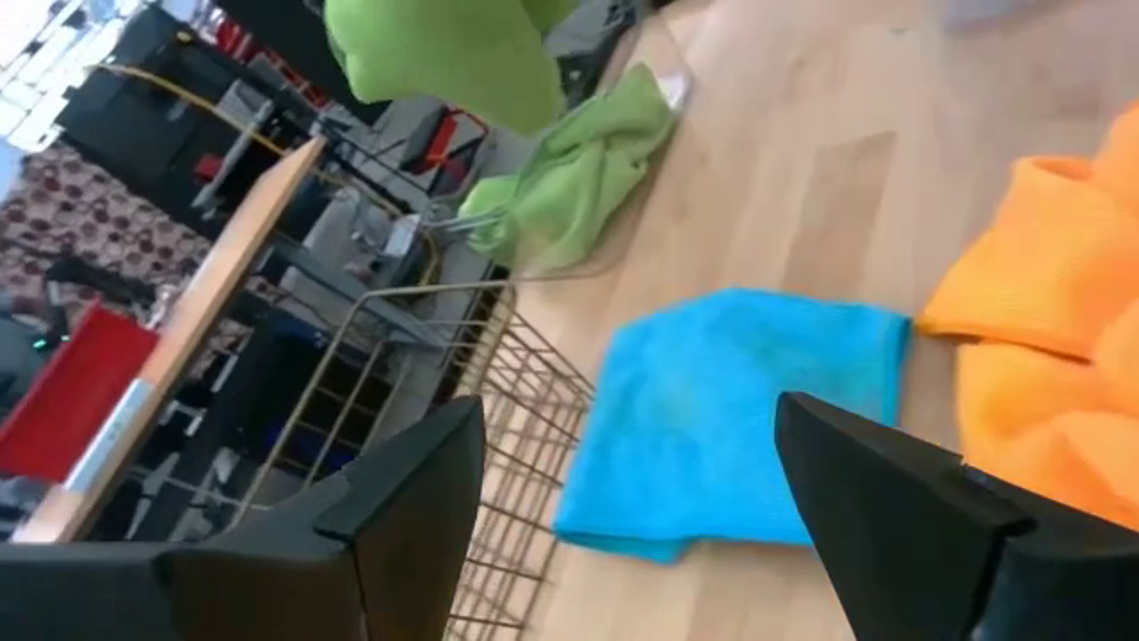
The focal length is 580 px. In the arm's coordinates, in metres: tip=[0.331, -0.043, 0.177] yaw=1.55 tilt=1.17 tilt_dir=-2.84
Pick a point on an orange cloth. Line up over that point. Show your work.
Orange cloth: at (1038, 292)
Where the gripper would land: (899, 629)
Offset right in the image ≈ 0.096 m
Offset up in the image ≈ 0.098 m
Image right, in the arm's axes = (cos(yaw), sin(yaw)) = (cos(1.55), sin(1.55)) = (0.021, 1.000)
Image up, in the arm's axes = (-sin(yaw), cos(yaw)) = (-1.000, 0.021)
Move = offset right × image right + offset up × image up = 0.096 × (0.021, 1.000) + 0.098 × (-1.000, 0.021) = (-0.096, 0.098) m
New position = tip + move = (0.331, -0.043) + (-0.096, 0.098) = (0.235, 0.055) m
Distance to move = √((-0.096)² + 0.098²) = 0.137 m
Lined up before the move (within 0.02 m)? 0.137 ≥ 0.02, so no
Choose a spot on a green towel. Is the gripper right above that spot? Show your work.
Green towel: at (556, 202)
Where the gripper would land: (899, 629)
Offset right in the image ≈ -0.141 m
Offset up in the image ≈ 0.332 m
Image right, in the arm's axes = (cos(yaw), sin(yaw)) = (cos(1.55), sin(1.55)) = (0.021, 1.000)
Image up, in the arm's axes = (-sin(yaw), cos(yaw)) = (-1.000, 0.021)
Move = offset right × image right + offset up × image up = -0.141 × (0.021, 1.000) + 0.332 × (-1.000, 0.021) = (-0.335, -0.134) m
New position = tip + move = (0.331, -0.043) + (-0.335, -0.134) = (-0.004, -0.177) m
Distance to move = √((-0.335)² + (-0.134)²) = 0.361 m
Lined up (within 0.02 m)? 0.361 ≥ 0.02, so no
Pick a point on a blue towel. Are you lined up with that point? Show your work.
Blue towel: at (673, 481)
Where the gripper would land: (899, 629)
Offset right in the image ≈ -0.078 m
Offset up in the image ≈ 0.076 m
Image right, in the arm's axes = (cos(yaw), sin(yaw)) = (cos(1.55), sin(1.55)) = (0.021, 1.000)
Image up, in the arm's axes = (-sin(yaw), cos(yaw)) = (-1.000, 0.021)
Move = offset right × image right + offset up × image up = -0.078 × (0.021, 1.000) + 0.076 × (-1.000, 0.021) = (-0.078, -0.076) m
New position = tip + move = (0.331, -0.043) + (-0.078, -0.076) = (0.253, -0.119) m
Distance to move = √((-0.078)² + (-0.076)²) = 0.109 m
Lined up (within 0.02 m)? 0.109 ≥ 0.02, so no
